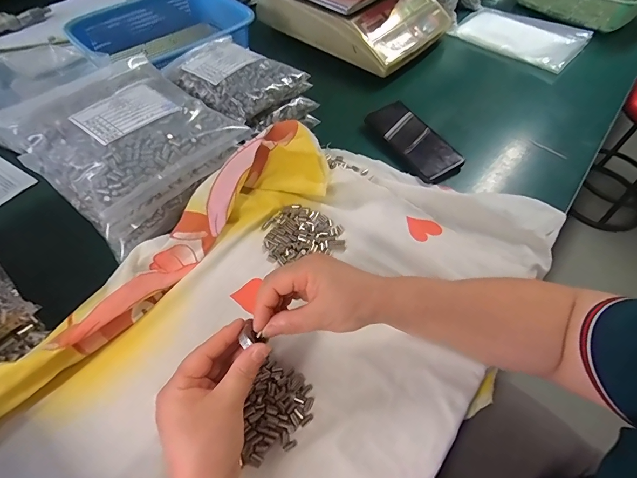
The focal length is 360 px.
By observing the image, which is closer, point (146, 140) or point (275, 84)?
point (146, 140)

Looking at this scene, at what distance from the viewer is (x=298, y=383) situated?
0.355 m

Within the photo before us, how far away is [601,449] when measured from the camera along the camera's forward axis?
43.7 centimetres

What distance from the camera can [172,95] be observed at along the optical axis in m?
0.473

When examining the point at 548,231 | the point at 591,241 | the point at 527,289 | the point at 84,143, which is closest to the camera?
the point at 527,289

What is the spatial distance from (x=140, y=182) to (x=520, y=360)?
1.370ft

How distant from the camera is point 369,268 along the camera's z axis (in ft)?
1.438

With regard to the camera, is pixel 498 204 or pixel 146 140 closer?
pixel 146 140

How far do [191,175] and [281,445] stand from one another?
30.5cm

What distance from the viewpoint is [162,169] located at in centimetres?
39.9

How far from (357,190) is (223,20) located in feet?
1.673

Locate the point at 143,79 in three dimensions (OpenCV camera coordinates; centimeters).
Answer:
(-22.8, -20.9, 47.7)

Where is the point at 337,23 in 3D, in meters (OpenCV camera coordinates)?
(0.035, -0.383, 0.627)

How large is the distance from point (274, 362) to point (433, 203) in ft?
0.914

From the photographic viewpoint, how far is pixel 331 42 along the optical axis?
0.663 meters

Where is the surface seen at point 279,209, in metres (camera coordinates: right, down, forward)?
(-0.050, -0.039, 0.472)

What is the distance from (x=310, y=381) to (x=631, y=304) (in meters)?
0.291

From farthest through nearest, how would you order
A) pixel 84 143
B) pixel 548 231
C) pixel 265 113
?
pixel 265 113
pixel 548 231
pixel 84 143

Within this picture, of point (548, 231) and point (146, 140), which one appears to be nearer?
point (146, 140)

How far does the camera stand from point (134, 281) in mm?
384

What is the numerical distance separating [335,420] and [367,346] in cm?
7.5

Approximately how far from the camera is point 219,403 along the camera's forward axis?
27.3cm

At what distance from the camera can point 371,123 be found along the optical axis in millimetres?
579
